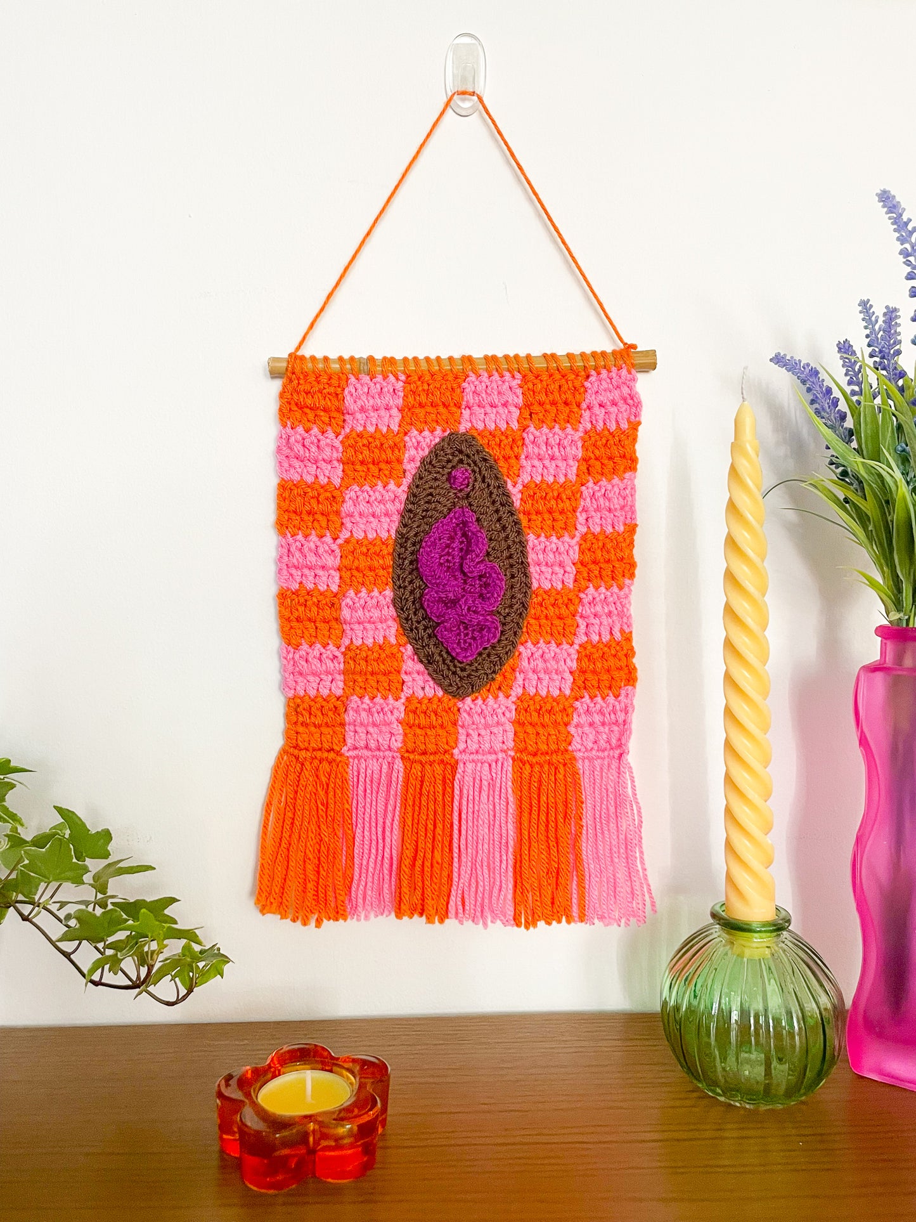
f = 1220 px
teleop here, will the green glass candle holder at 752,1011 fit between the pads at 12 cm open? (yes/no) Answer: yes
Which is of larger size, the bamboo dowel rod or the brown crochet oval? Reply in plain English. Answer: The bamboo dowel rod, in real size.
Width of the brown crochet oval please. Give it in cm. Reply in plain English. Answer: I'd say 6.9 cm.
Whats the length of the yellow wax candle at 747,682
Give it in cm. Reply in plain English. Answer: 24.4 cm, roughly.
